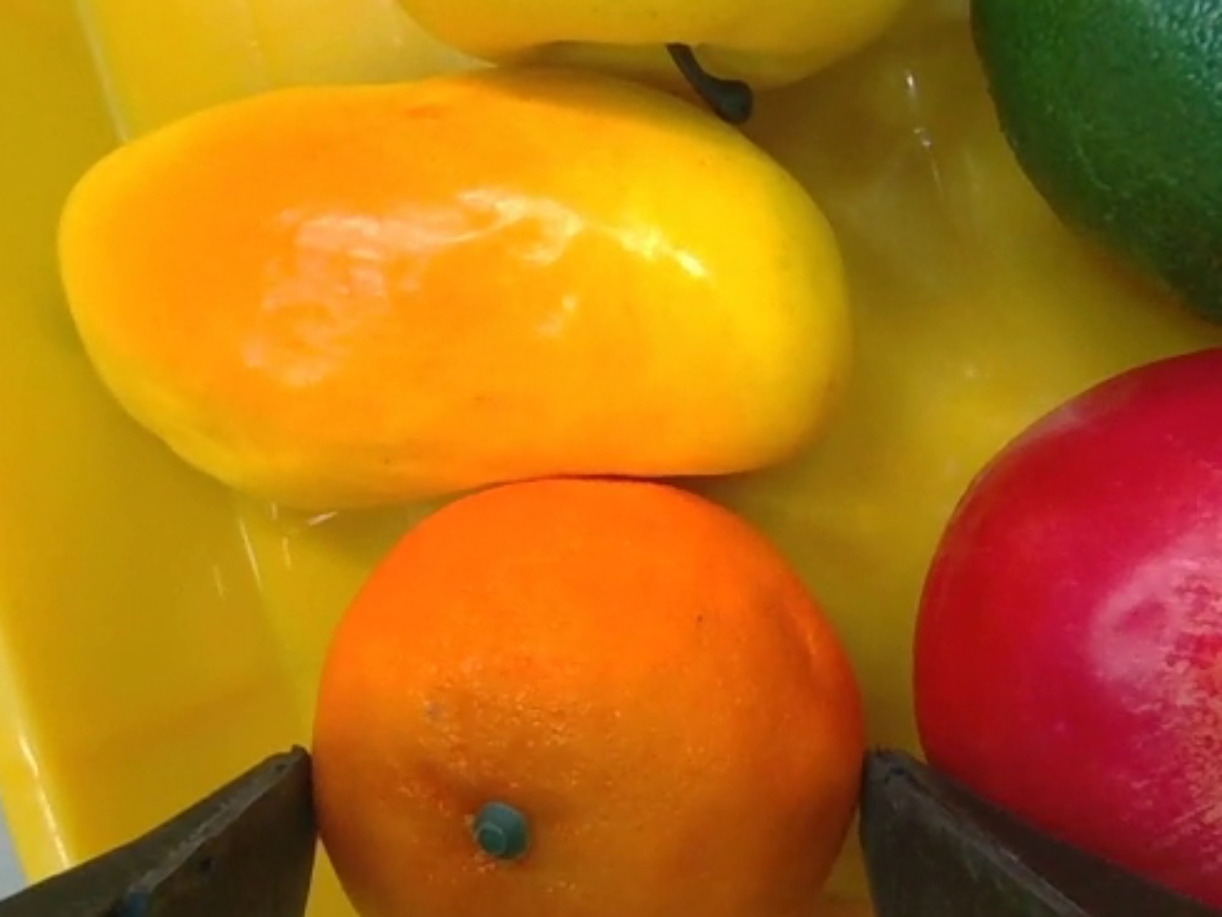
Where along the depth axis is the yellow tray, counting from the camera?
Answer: Roughly 171 mm.
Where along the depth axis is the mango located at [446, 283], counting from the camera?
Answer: Roughly 138 mm.
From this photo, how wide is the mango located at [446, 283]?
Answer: Roughly 53 mm.
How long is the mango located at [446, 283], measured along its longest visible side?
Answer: Roughly 109 mm.
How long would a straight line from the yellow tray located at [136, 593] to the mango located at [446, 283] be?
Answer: Roughly 74 mm.
